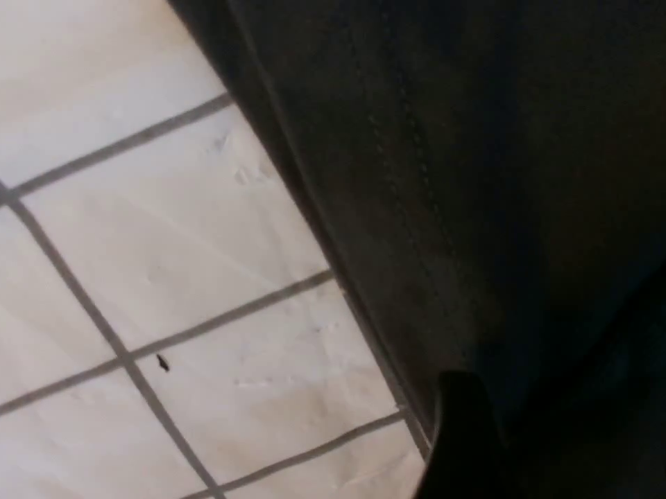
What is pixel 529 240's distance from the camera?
0.12 m

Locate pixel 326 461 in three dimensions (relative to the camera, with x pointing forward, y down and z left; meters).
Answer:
(0.148, 0.050, 0.002)

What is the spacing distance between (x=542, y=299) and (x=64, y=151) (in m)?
0.10

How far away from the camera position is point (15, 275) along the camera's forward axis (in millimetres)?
125

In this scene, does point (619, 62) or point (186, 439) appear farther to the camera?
point (186, 439)

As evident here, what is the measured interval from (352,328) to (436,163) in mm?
40

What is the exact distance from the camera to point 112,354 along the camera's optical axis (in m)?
0.13

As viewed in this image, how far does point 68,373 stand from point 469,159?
0.09 meters

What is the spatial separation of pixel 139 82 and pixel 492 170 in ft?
0.22

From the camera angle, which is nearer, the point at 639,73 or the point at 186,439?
the point at 639,73

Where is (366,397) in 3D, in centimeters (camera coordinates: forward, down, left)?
(14.1, 3.4, -0.8)

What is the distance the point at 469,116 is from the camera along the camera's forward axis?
0.370ft

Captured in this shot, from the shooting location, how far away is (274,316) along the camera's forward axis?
0.432 feet

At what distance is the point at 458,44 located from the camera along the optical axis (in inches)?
4.24

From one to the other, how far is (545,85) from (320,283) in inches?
2.26

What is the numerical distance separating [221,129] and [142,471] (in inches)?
3.29

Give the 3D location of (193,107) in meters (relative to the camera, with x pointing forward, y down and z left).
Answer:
(0.114, -0.026, 0.025)

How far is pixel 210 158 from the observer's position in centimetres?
11.8

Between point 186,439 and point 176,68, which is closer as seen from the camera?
point 176,68

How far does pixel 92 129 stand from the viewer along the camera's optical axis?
4.51 inches

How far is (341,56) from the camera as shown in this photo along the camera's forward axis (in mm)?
107
